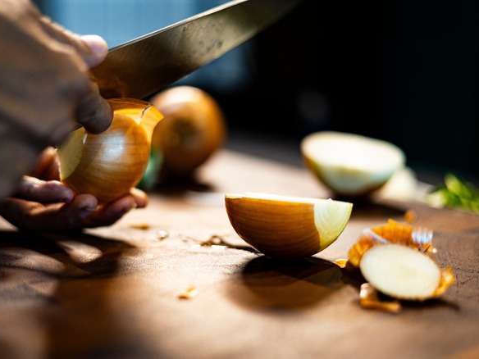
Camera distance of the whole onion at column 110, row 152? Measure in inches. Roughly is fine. 24 inches.
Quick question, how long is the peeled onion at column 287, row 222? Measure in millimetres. 68 millimetres.
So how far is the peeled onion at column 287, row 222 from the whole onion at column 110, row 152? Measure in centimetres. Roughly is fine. 12 centimetres.
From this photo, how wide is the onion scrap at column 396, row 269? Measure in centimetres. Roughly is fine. 5 centimetres.
